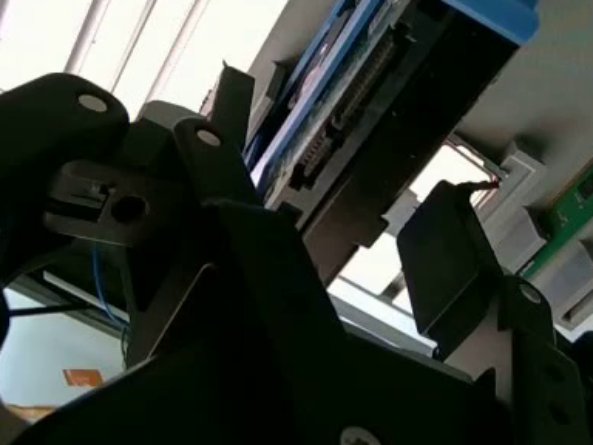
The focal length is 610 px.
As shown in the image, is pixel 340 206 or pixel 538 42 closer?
pixel 340 206

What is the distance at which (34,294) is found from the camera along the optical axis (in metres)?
1.254

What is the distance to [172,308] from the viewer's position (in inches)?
3.97

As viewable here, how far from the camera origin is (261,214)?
93 mm

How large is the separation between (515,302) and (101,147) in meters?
0.079

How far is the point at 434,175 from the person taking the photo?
281 millimetres

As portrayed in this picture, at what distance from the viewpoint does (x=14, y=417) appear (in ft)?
0.214

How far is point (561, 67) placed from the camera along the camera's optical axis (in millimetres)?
256

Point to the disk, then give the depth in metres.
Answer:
[379,87], 0.119 metres

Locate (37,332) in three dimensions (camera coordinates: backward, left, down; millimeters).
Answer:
(-1340, 567, 242)

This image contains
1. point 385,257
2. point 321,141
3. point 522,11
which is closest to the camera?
point 522,11

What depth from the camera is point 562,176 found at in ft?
0.930

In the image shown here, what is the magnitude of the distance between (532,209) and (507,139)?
4.0 cm

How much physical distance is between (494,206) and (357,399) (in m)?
0.233

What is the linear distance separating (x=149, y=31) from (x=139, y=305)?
19.3cm

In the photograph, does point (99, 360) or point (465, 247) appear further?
point (99, 360)

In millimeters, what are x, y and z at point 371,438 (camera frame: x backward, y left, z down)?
(-67, -8, 23)

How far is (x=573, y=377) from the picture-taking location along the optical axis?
3.68 inches
